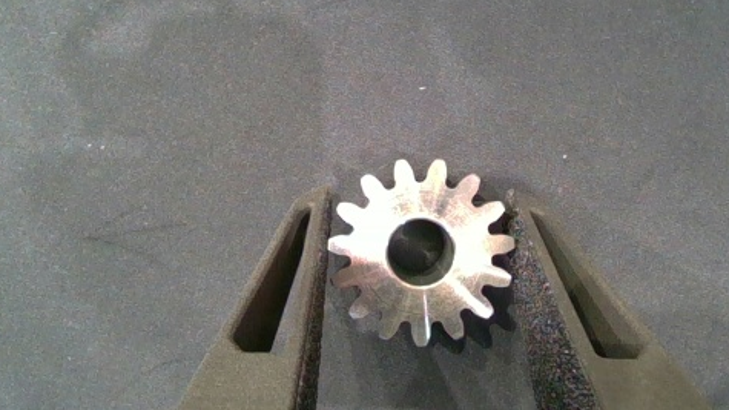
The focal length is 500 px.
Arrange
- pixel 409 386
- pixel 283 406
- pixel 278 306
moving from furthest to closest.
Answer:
pixel 409 386, pixel 278 306, pixel 283 406

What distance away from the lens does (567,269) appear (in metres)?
0.097

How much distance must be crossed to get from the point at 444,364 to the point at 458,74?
0.081m

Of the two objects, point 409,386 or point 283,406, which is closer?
point 283,406

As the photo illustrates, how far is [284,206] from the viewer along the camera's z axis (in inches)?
5.52

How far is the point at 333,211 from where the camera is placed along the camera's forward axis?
0.138m

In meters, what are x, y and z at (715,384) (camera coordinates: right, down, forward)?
(0.099, 0.051, 0.135)

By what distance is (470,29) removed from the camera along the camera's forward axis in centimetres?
14.1

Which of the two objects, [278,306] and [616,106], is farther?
[616,106]

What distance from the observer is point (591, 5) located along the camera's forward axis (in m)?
0.140

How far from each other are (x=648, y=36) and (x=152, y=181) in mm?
146

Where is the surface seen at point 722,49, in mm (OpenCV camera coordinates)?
(101, -44, 138)

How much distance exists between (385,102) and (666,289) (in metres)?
0.095

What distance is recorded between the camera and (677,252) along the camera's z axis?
0.137 metres

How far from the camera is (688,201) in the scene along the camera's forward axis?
13.7cm

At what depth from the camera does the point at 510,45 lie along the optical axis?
140 millimetres

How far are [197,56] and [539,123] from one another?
0.098 m

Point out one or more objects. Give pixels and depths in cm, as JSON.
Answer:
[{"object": "planetary gear", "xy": [419, 271], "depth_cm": 12.5}]
